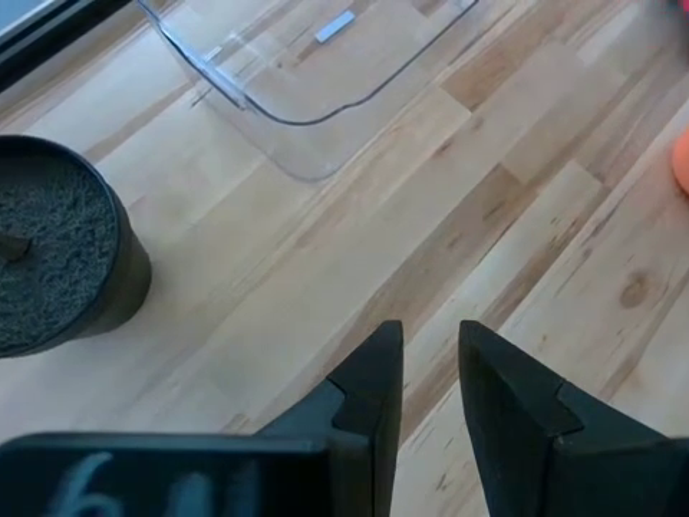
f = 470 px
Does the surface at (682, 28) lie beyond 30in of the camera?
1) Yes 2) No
2
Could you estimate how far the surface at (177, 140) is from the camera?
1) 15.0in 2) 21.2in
1
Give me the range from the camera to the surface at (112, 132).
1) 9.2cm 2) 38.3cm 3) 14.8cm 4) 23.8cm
2
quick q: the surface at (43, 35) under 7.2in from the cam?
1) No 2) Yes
1
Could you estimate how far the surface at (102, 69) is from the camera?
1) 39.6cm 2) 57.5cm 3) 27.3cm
1
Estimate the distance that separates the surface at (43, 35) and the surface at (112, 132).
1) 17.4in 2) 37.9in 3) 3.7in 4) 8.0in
3
